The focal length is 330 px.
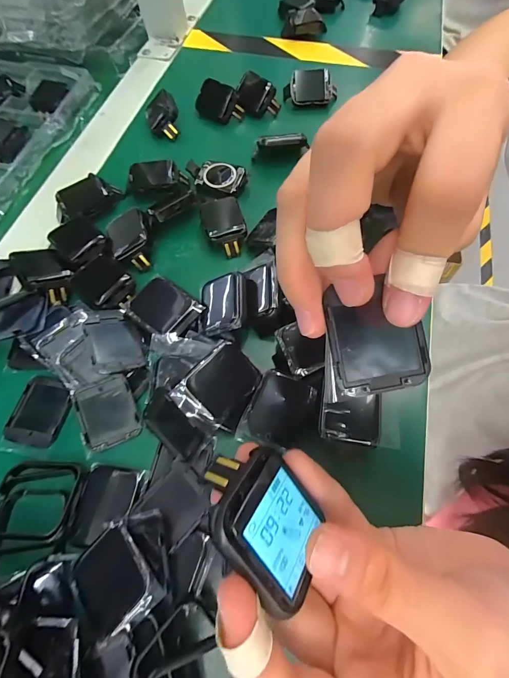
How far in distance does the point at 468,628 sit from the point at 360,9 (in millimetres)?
589

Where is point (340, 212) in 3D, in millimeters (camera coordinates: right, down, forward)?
(23, -35, 83)

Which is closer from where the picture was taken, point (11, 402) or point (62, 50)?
point (11, 402)

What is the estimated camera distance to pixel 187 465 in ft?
0.651

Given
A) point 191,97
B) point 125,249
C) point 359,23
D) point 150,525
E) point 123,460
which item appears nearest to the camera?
point 150,525

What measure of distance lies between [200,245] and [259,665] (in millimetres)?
235

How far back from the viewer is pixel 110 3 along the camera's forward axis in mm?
356

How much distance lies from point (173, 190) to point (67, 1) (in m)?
0.229

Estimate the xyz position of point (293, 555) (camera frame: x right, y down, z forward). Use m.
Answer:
(0.014, 0.069, 0.115)

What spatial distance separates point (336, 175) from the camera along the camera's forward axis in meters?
0.080

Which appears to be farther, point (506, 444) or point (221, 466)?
point (506, 444)

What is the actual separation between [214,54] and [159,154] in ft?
0.570

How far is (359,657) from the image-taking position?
0.397ft

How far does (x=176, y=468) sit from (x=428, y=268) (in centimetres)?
17.0

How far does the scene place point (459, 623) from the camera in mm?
100

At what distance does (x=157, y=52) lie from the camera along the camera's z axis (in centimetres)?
35.7

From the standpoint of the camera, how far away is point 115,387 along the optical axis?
21.5 centimetres

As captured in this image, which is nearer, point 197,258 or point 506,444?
point 197,258

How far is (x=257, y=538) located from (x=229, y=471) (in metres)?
0.022

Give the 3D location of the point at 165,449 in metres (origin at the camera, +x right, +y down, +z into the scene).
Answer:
(-0.051, 0.063, 0.207)

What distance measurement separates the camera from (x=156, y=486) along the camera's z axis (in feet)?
0.649

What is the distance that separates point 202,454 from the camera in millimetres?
204

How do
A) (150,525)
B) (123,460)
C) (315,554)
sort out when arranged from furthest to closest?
(123,460) → (150,525) → (315,554)
